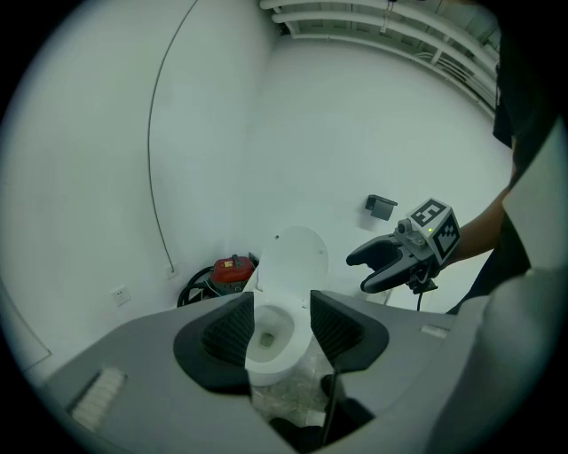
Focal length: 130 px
Looking through the camera, the spot at pixel (175, 242) is about 658 mm away.
Measured from the camera, the closer of the spot at pixel (282, 182) and the raised lid at (297, 258) is the raised lid at (297, 258).
When the spot at pixel (224, 339) and the bowl at (265, 335) are compared by camera distance, the farther is the bowl at (265, 335).
